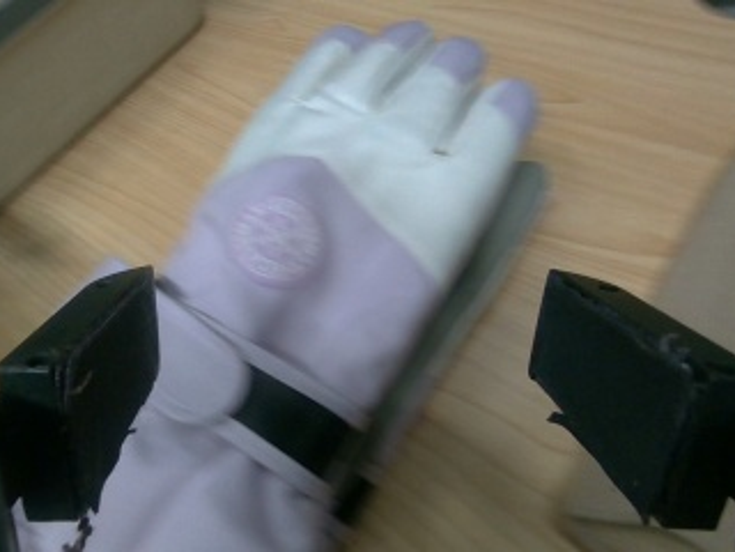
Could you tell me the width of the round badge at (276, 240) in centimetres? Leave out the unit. 2.9
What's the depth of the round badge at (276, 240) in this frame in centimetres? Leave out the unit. 16.2
